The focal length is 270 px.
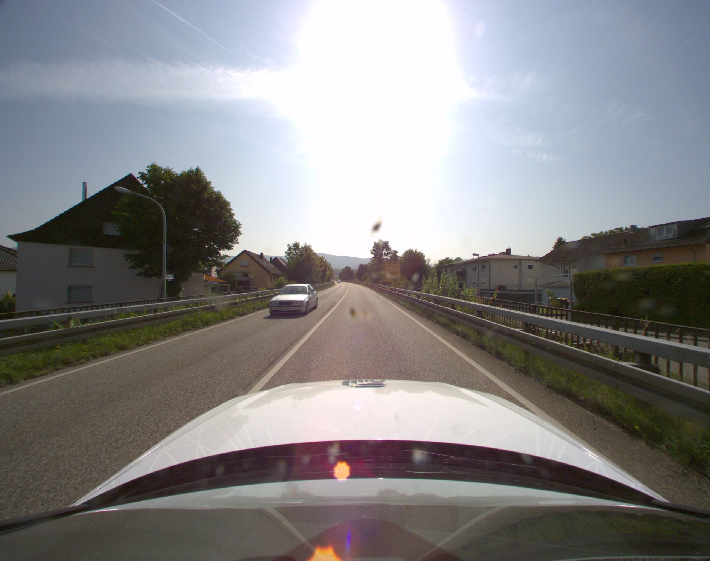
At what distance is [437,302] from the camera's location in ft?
35.7

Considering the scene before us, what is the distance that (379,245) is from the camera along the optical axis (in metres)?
57.1

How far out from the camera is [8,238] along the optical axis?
1898cm

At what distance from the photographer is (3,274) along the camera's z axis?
32.4 m

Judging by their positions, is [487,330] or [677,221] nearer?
[487,330]

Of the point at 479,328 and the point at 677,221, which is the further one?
the point at 677,221

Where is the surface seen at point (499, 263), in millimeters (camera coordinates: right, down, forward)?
(27074, -2972, 51465)

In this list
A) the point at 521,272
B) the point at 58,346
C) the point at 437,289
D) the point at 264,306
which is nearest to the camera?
the point at 58,346

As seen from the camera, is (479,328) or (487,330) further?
(479,328)

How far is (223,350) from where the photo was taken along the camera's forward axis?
19.7 ft

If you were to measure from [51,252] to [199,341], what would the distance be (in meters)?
23.9

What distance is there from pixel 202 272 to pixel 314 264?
54.9 ft

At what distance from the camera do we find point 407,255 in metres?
70.7

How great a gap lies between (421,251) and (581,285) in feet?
173

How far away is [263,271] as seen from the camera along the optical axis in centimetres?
5219

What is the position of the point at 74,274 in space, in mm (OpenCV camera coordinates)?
(-22926, -385, 21334)

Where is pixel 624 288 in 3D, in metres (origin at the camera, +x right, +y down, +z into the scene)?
(15.17, 0.56, 15.26)

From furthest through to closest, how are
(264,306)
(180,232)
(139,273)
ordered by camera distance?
(139,273) > (180,232) > (264,306)

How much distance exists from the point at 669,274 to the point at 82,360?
22701mm

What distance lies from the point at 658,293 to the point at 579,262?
24.4m

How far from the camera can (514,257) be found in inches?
2130

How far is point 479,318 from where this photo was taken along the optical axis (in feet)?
22.4

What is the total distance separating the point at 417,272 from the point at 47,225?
2408 inches
